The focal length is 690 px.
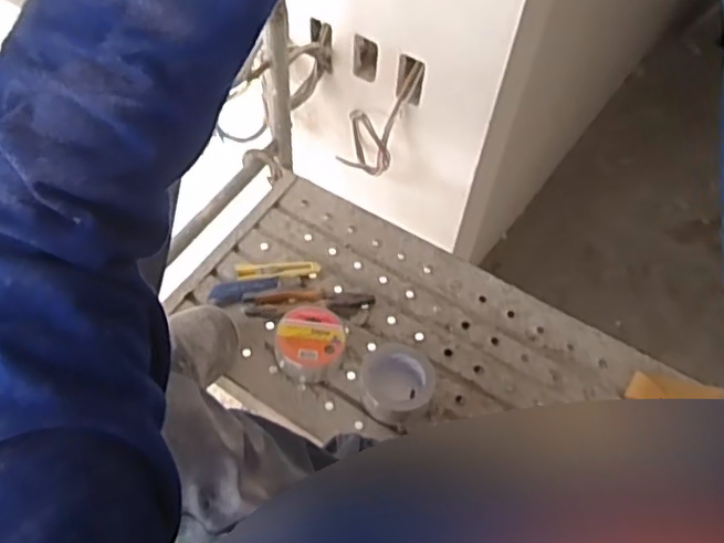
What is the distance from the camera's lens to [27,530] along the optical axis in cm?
20.3

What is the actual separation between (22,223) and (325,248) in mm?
959

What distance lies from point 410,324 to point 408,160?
446 mm

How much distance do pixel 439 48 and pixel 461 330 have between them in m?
0.492

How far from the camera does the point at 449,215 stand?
1.471 m

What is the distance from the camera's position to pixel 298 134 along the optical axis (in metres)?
1.558

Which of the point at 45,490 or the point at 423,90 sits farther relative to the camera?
the point at 423,90

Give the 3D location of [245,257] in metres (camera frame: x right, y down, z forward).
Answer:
(-0.200, -0.025, 1.169)

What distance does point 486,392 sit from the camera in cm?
105.4

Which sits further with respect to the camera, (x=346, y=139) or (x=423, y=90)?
(x=346, y=139)

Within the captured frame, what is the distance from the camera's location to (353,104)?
143.9 centimetres

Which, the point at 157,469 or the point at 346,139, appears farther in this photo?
the point at 346,139

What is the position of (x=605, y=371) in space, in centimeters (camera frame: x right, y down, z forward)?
(36.0, 14.8, 109.6)

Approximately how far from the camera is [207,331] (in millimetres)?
990

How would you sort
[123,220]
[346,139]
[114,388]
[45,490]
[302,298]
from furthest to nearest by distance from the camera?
1. [346,139]
2. [302,298]
3. [123,220]
4. [114,388]
5. [45,490]

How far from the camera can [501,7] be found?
3.547 ft

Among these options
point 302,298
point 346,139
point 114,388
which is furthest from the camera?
point 346,139

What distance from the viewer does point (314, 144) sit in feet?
5.095

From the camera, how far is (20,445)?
21.3cm

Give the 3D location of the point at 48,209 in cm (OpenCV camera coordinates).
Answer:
(-11.6, -2.3, 24.4)

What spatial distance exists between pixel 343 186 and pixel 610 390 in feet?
2.387

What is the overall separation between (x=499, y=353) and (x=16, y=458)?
0.944m

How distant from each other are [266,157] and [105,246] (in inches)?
42.54
